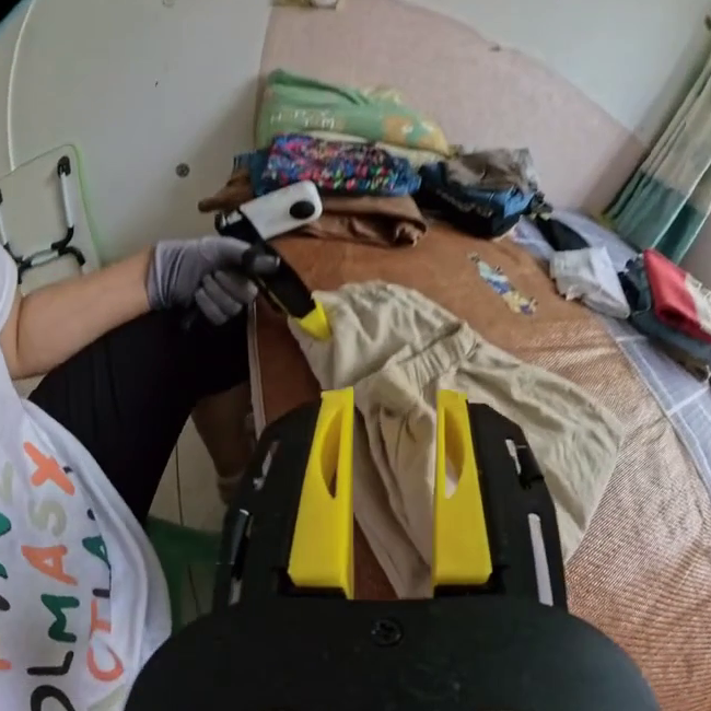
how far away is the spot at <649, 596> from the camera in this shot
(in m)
The depth is 0.210 m.
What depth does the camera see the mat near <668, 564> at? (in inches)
Looks like 9.2 in.
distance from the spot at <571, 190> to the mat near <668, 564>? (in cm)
201.5 cm or so.
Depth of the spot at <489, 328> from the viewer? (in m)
That's 0.538 m.
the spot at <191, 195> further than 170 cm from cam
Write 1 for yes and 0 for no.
0
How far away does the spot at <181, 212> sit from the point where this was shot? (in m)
It's 1.141 m away.
